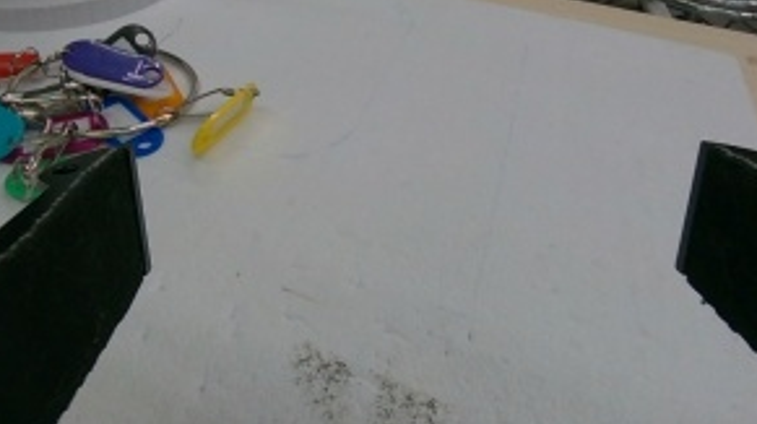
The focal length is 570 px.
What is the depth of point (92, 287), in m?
0.076
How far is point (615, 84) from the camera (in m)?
0.313
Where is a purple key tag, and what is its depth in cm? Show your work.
Location: (105, 66)
Endpoints: (62, 55), (165, 81)
Span in pixels = sqrt((165 - 62)**2 + (81 - 55)**2) = 106 px
Actual span ~ 4.8 cm
Distance = focal length * actual span / span in pixels = 570 * 4.8 / 106 = 25.8 cm
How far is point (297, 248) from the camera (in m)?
0.214
